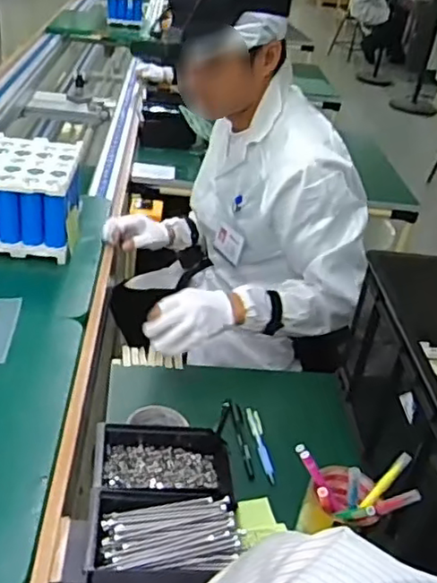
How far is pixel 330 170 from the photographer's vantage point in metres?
1.028

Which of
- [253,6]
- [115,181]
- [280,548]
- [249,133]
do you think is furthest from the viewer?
[115,181]

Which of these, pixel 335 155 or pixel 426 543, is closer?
pixel 426 543

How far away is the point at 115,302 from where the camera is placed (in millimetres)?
1676

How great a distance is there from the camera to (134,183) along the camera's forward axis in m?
1.808

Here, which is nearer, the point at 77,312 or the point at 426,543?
the point at 426,543

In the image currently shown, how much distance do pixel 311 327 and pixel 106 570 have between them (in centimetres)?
57.3

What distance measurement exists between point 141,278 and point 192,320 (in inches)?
25.41

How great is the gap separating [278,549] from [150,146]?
1.744 metres

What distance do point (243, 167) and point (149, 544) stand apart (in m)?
0.704

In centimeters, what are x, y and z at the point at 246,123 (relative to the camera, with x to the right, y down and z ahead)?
(5.0, -30.6, 116.1)

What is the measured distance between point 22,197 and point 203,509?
2.280ft

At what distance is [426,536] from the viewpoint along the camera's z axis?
0.753m

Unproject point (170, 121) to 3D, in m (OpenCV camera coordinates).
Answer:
(-0.155, -0.545, 2.032)

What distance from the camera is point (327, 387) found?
3.337ft

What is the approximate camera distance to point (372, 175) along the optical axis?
2.107m

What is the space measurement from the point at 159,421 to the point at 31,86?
2098 millimetres

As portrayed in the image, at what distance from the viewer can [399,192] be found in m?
1.993

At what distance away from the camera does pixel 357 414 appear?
38.12 inches

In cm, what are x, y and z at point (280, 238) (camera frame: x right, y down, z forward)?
(10.7, -9.1, 109.9)

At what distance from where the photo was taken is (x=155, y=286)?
1.534 meters

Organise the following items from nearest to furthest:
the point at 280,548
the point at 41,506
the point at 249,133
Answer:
the point at 280,548 < the point at 41,506 < the point at 249,133

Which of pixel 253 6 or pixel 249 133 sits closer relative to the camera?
pixel 253 6
